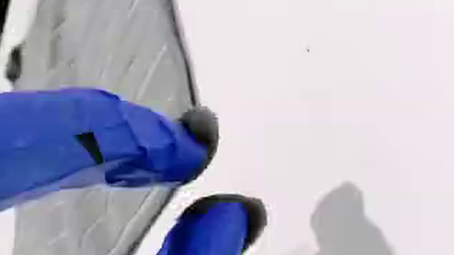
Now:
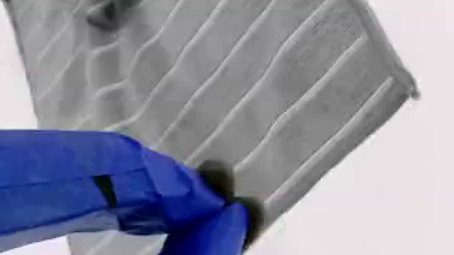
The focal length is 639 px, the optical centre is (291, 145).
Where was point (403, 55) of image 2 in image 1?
[198, 53]
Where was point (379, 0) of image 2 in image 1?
[189, 5]
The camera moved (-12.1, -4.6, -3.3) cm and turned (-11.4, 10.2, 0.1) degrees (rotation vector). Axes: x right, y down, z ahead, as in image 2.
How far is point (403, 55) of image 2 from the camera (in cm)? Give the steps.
In image 1: (198, 53)
Lens distortion: small
Without the rotation = (198, 53) rotated by (11.4, -10.2, -0.1) degrees = (69, -90)
Parallax in x = 69 − 403 = -334 px
Pixels from centre = 69 − 291 = -222 px
Depth = (focal length × move right − pixels from centre × move ahead) / parallax = (639 × (-12.1) − (-222) × (-3.3)) / (-334) = (-7731.9 − 732.6) / (-334) = -8464.5 / (-334) = 25.3 cm
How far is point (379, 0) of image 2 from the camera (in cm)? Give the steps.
In image 1: (189, 5)
Lens distortion: small
Without the rotation = (189, 5) rotated by (11.4, -10.2, -0.1) degrees = (55, -147)
Parallax in x = 55 − 379 = -324 px
Pixels from centre = 55 − 291 = -236 px
Depth = (focal length × move right − pixels from centre × move ahead) / parallax = (639 × (-12.1) − (-236) × (-3.3)) / (-324) = (-7731.9 − 778.8) / (-324) = -8510.7 / (-324) = 26.3 cm
